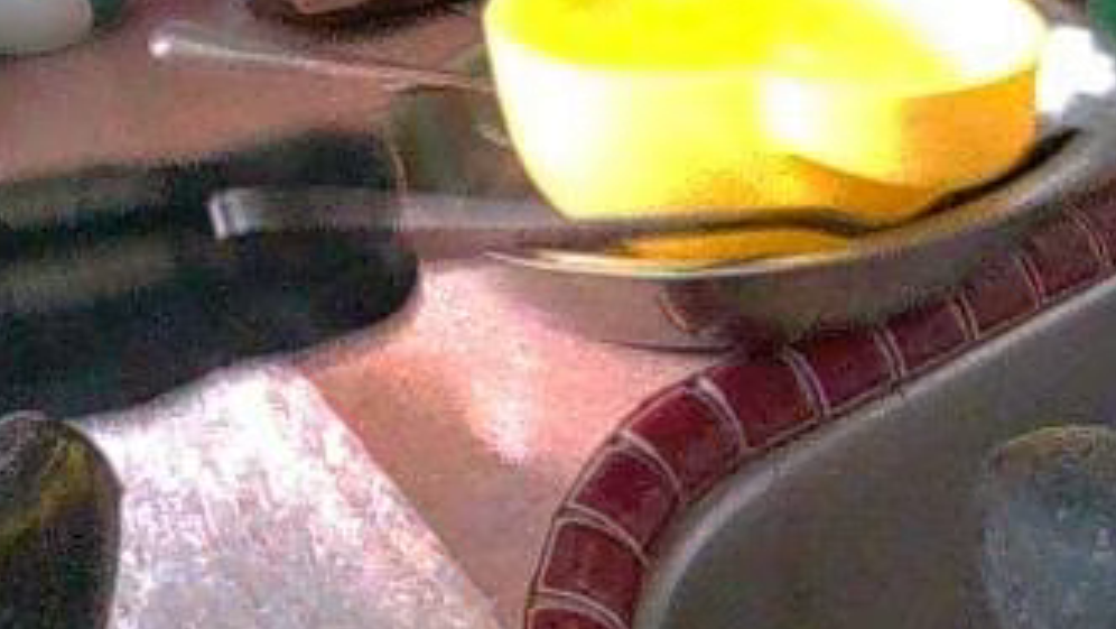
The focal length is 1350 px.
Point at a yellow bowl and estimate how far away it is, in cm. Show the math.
Position in the image: (909, 109)
Opposite edges: (492, 62), (1037, 62)
Size in pixels = 1037 − 492 = 545 px
Physical size ≈ 9.8 cm
Depth = focal length × physical size / size in pixels = 1350 × 9.8 / 545 = 24.3 cm
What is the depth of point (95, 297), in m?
0.178
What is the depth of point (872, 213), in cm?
24.9
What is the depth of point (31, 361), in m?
0.177
